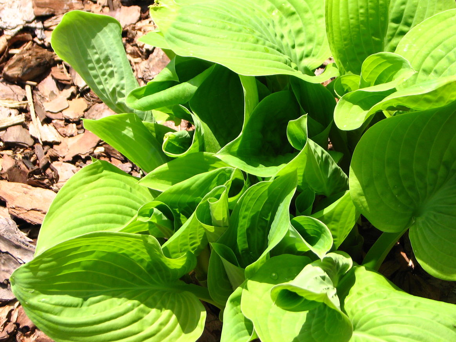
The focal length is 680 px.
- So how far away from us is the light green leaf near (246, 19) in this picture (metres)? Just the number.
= 0.558
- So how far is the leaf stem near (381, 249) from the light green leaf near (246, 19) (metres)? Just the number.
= 0.222
